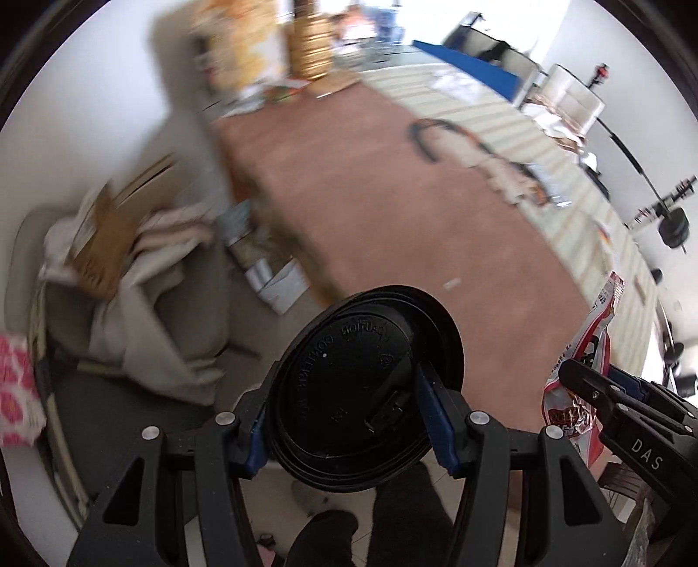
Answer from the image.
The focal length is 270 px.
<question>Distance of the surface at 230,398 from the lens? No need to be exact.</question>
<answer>889 millimetres</answer>
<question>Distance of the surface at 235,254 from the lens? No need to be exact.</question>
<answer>915 millimetres</answer>
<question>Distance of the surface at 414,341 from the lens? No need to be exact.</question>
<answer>114 millimetres</answer>
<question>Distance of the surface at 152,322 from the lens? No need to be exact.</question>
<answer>439 millimetres</answer>
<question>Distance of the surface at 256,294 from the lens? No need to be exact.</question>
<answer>1032 millimetres</answer>
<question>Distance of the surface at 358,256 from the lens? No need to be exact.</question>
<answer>304 millimetres</answer>
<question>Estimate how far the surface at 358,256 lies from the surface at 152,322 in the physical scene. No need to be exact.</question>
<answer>448 millimetres</answer>
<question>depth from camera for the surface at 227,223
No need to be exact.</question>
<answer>667 millimetres</answer>
